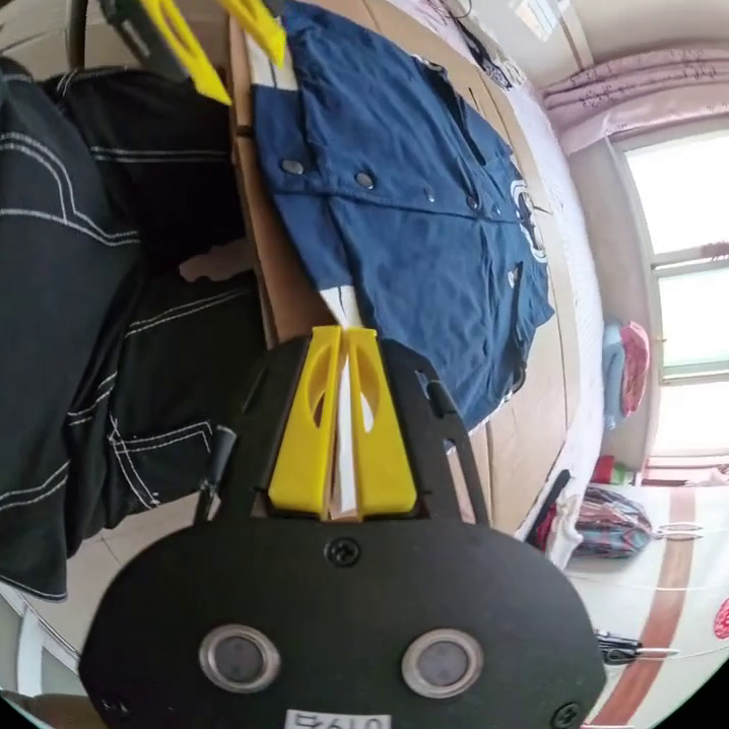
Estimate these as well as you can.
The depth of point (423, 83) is 429 millimeters.
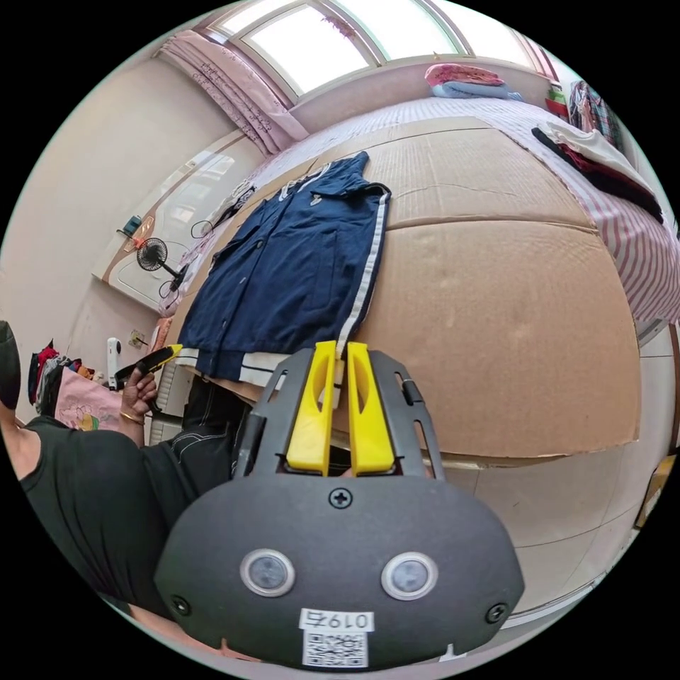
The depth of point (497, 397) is 182 millimeters.
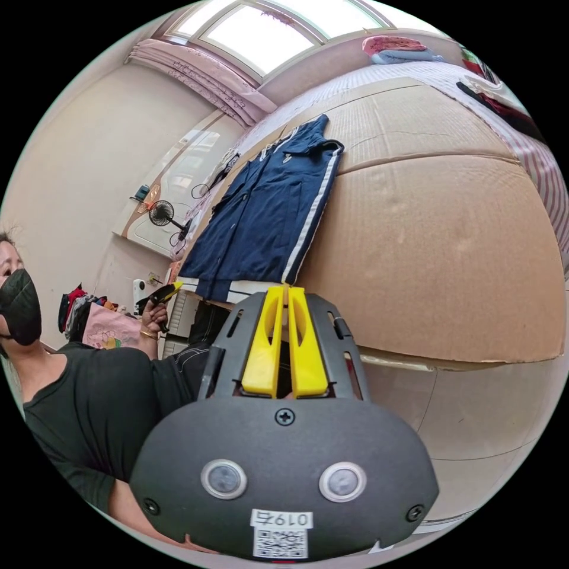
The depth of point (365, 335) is 209 millimeters.
